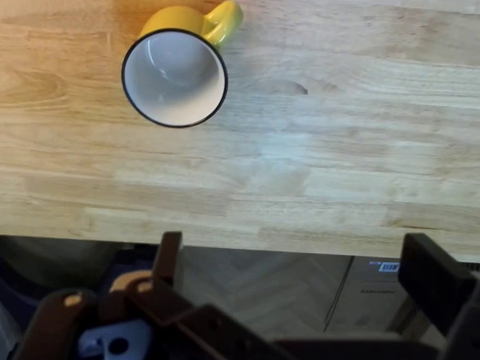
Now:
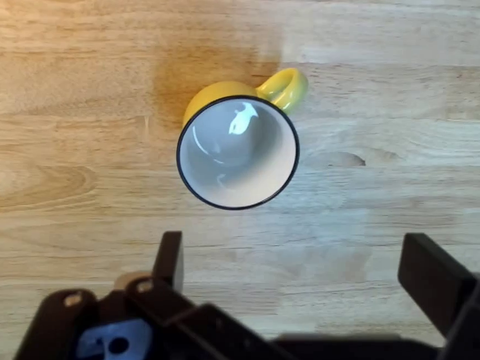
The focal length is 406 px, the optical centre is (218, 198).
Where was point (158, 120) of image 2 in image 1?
[119, 37]
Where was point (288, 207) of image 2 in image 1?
[236, 126]
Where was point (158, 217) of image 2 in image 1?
[121, 124]
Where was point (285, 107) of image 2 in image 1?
[221, 40]
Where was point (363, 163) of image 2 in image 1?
[305, 92]
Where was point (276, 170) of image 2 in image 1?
[210, 97]
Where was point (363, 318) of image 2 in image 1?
[301, 226]
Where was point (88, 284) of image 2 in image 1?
[65, 176]
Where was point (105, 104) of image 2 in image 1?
[70, 19]
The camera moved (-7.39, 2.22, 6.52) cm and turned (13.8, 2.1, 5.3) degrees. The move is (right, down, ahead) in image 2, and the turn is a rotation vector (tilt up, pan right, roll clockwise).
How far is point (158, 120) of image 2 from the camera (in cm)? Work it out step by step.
In image 1: (119, 37)
Lens distortion: small
Corrected for the turn = (119, 37) rotated by (-13.8, -2.1, -5.3) degrees = (100, 151)
Shift in x = 100 − 158 = -58 px
Pixels from centre = 100 − 218 = -118 px
Depth = (focal length × move right − pixels from centre × move ahead) ÷ shift = (406 × (-7.39) − (-118) × 6.52) ÷ (-58) = (-3000.34 − (-769.36)) ÷ (-58) = -2230.98 ÷ (-58) = 38.5 cm
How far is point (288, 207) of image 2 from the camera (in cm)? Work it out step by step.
In image 1: (236, 126)
Lens distortion: small
Corrected for the turn = (236, 126) rotated by (-13.8, -2.1, -5.3) degrees = (219, 224)
Shift in x = 219 − 288 = -69 px
Pixels from centre = 219 − 218 = 1 px
Depth = (focal length × move right − pixels from centre × move ahead) ÷ shift = (406 × (-7.39) − 1 × 6.52) ÷ (-69) = (-3000.34 − 6.52) ÷ (-69) = -3006.86 ÷ (-69) = 43.6 cm
